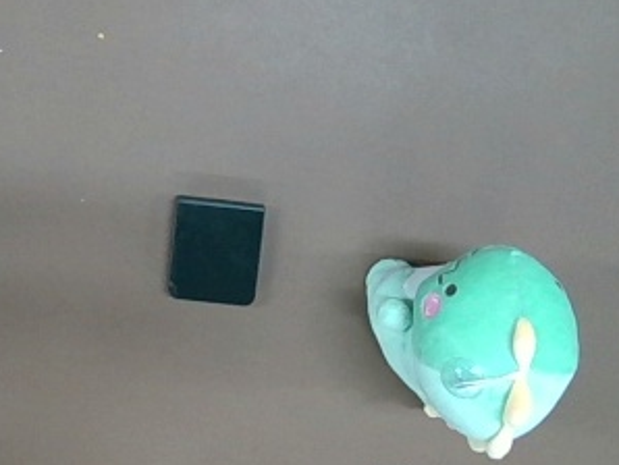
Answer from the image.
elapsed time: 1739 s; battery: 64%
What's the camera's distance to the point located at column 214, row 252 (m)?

roughly 0.649 m

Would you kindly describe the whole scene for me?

A dark, flat, rectangular object lies on the left side of a plain surface, seen from above. To the lower right is a rounded plush toy in shades of green, with a pink cheek and cream-coloured parts. A few tiny pale specks are visible near the upper left, and the rest of the surface is mostly empty.

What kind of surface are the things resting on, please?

They are resting on a plain, grey-brown surface.

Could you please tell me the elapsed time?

It is 1739 s.

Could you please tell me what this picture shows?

The picture shows a small, dark, flat rectangular object and a green plush toy with a pink cheek and cream-coloured details.

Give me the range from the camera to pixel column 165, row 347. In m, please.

roughly 0.670 m

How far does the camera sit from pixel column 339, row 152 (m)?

roughly 0.657 m

